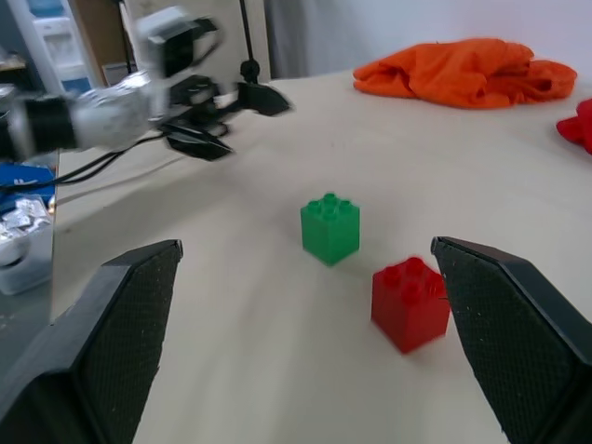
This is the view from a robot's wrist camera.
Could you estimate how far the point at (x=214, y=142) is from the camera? That's 382 millimetres.
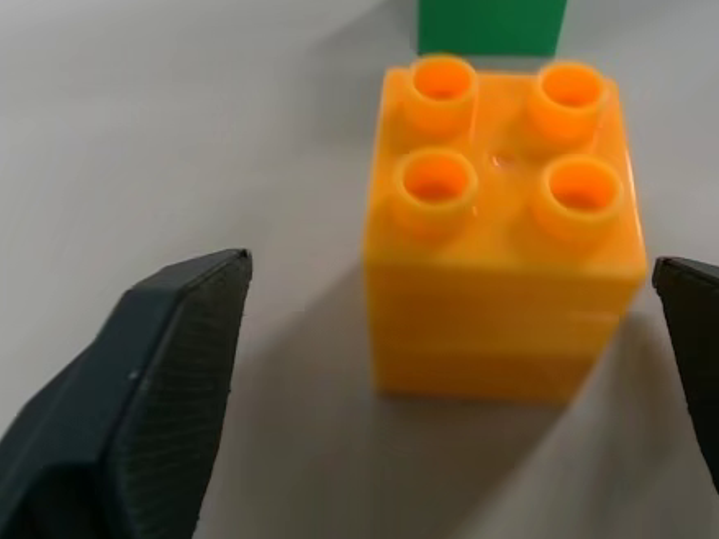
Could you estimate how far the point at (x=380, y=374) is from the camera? That's 97 millimetres.
